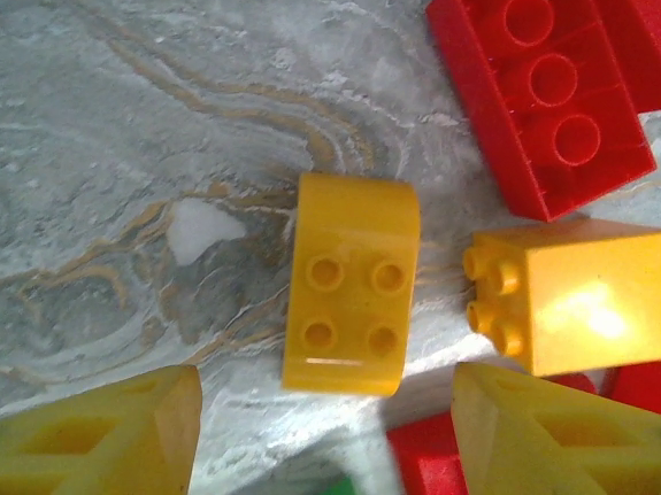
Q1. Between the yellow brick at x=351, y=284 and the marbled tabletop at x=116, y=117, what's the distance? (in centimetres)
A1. 7.9 centimetres

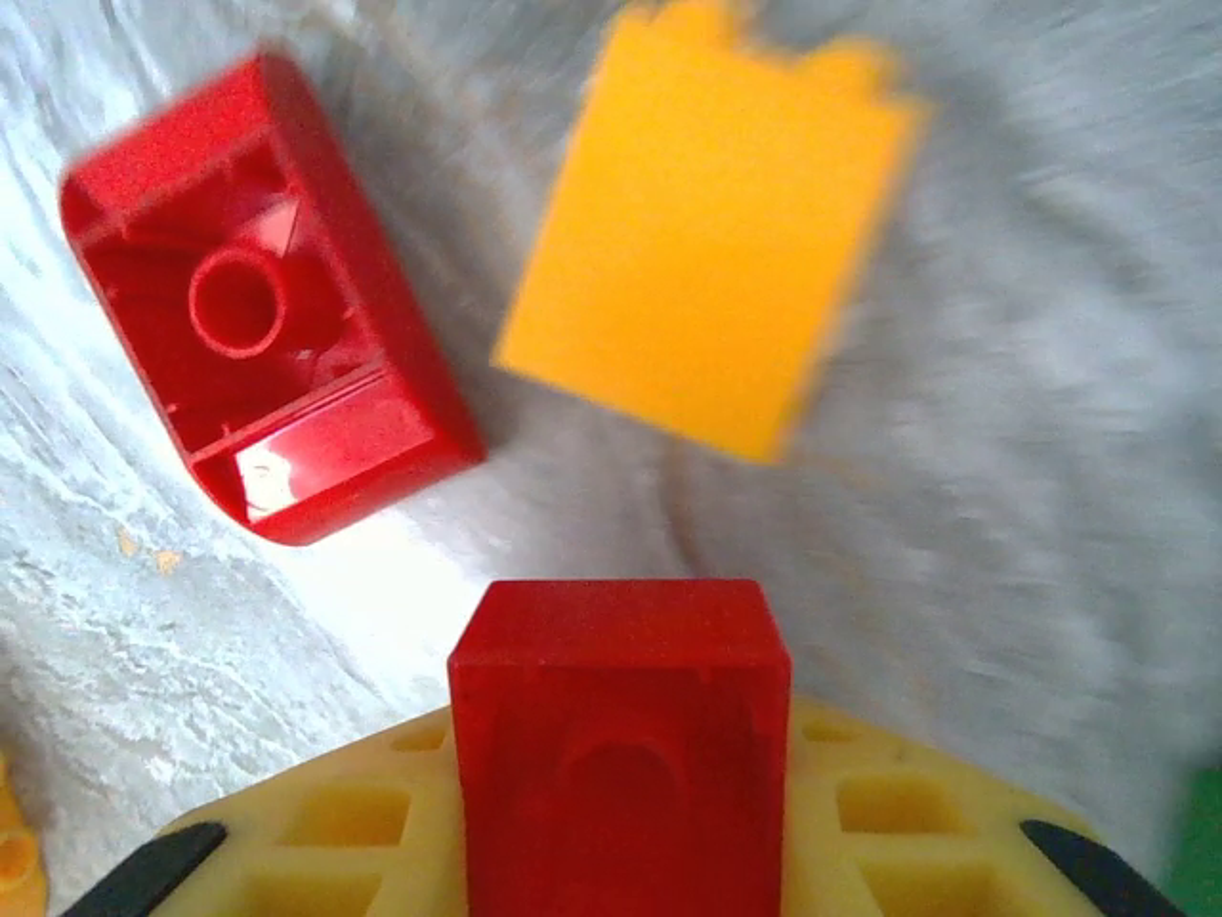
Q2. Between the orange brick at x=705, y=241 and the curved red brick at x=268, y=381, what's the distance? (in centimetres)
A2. 6.4 centimetres

